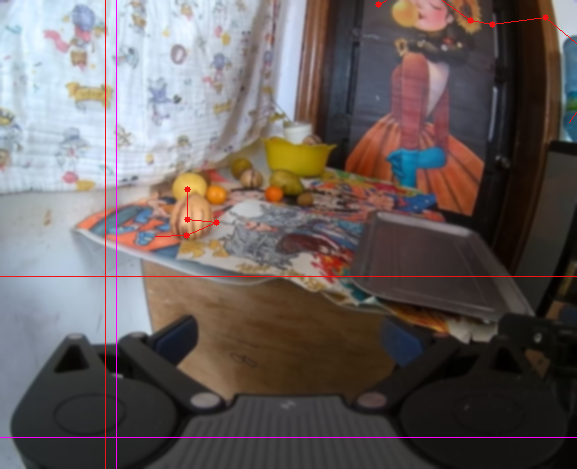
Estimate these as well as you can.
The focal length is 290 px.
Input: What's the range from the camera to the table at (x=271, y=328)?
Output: 15.9 inches
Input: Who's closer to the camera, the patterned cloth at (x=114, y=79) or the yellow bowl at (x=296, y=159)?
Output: The patterned cloth
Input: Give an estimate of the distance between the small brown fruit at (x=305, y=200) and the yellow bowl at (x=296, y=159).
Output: 11.0 inches
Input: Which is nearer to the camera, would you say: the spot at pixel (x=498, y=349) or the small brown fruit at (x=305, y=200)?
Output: The spot at pixel (x=498, y=349)
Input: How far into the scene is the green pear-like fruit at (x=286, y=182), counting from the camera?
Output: 21.8 inches
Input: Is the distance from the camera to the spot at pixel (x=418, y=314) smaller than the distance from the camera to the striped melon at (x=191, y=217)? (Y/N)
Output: Y
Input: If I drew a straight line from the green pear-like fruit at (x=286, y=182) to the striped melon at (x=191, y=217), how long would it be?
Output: 11.4 inches
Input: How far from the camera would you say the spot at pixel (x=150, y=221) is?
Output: 13.5 inches
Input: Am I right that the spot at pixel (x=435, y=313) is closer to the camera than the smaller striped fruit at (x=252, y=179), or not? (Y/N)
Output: Y
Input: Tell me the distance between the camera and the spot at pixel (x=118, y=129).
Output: 12.1 inches
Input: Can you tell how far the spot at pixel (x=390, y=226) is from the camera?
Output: 17.7 inches
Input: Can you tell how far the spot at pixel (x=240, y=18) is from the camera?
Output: 18.6 inches
